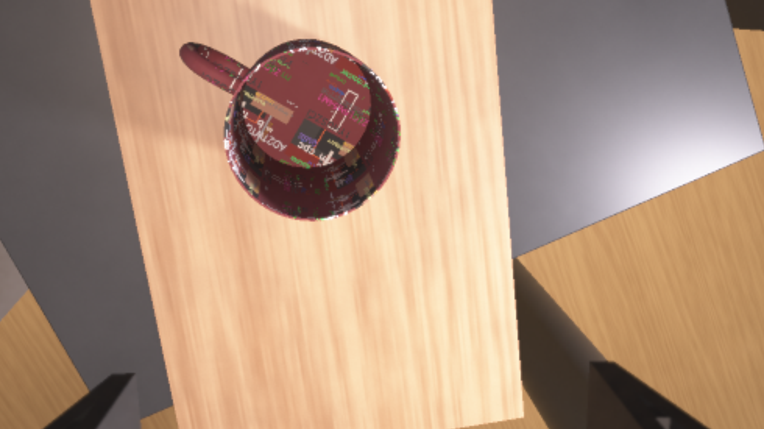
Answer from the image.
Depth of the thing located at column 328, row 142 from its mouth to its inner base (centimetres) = 10.8
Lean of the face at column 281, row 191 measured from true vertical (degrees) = 1
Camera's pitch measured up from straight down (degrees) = 19
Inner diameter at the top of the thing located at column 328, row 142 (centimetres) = 8.9
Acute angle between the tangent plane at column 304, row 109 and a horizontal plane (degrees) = 0
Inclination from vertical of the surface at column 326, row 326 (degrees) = 90
